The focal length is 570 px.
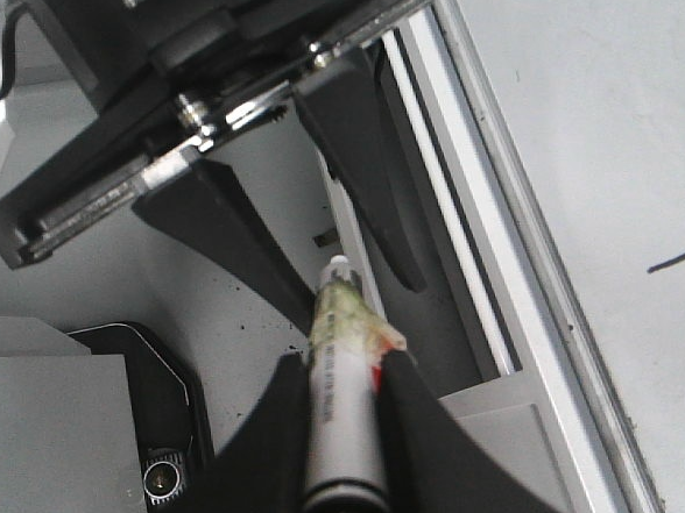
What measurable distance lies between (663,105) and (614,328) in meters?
0.102

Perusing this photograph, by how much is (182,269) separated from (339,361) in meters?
1.060

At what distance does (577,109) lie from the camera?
0.250 metres

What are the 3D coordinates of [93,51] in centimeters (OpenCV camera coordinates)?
(-6.4, -5.3, 14.8)

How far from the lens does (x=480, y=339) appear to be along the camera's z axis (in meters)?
0.405

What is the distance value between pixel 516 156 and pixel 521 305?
0.087 metres

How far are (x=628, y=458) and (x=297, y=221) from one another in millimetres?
983

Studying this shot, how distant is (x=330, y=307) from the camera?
0.149 m

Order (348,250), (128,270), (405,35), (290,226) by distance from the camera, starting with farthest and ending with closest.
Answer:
(290,226) > (128,270) > (348,250) > (405,35)

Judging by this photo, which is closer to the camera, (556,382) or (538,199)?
(538,199)

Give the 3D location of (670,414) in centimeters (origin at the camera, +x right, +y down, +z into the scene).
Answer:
(13.4, 6.4, 23.5)

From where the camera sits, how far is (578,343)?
0.281m

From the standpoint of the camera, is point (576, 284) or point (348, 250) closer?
point (576, 284)

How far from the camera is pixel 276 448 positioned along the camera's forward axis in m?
0.079

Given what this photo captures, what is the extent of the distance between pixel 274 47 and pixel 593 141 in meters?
0.157

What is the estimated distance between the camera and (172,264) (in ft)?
3.710

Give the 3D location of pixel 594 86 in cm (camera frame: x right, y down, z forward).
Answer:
(10.5, -7.1, 23.6)

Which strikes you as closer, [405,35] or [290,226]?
[405,35]

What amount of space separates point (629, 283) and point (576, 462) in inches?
4.58

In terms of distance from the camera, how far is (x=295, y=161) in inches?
49.39

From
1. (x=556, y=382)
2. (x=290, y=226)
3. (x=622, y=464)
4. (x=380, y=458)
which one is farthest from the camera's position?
(x=290, y=226)

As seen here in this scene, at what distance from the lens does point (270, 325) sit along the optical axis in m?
1.116

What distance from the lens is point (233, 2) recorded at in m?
0.140
